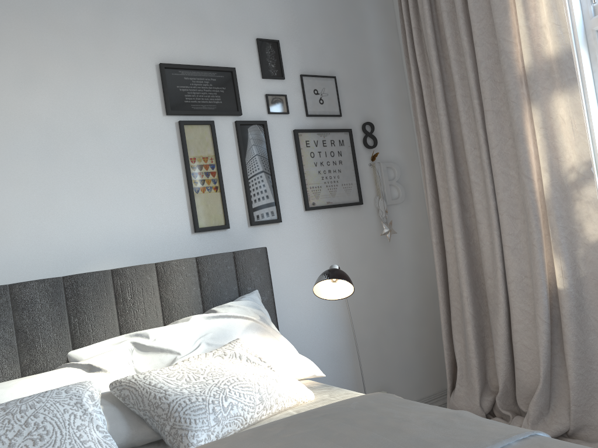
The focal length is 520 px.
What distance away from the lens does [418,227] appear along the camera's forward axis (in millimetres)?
3007

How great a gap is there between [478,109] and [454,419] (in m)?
1.59

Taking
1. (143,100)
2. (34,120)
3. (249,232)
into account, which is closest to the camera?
(34,120)

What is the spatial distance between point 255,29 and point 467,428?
2109 mm

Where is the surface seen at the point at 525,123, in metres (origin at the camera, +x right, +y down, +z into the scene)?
(0.95, -0.46, 2.17)

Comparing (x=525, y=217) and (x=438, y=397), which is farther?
(x=438, y=397)

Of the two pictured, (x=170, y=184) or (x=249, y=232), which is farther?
(x=249, y=232)

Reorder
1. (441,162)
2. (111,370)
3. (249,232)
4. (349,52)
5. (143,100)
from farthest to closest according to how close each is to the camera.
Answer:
(349,52), (441,162), (249,232), (143,100), (111,370)

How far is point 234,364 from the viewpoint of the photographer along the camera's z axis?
1.63 meters

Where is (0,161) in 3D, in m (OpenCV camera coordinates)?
(-1.11, -0.27, 1.93)

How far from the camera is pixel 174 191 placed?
7.44 feet

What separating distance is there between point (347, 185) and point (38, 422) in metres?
1.90

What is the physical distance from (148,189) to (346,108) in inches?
47.1

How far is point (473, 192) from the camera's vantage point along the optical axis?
2442 mm

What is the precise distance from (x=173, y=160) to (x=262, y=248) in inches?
21.7

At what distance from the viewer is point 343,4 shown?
2883 millimetres

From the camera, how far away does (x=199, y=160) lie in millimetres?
2333

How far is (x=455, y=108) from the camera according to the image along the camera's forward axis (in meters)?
2.56

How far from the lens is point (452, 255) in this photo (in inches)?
101

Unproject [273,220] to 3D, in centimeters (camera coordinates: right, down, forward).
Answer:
(-12, -6, 249)

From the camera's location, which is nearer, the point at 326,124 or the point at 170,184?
the point at 170,184

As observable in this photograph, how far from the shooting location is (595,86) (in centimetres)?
224

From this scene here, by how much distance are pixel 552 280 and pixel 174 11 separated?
2.05 metres
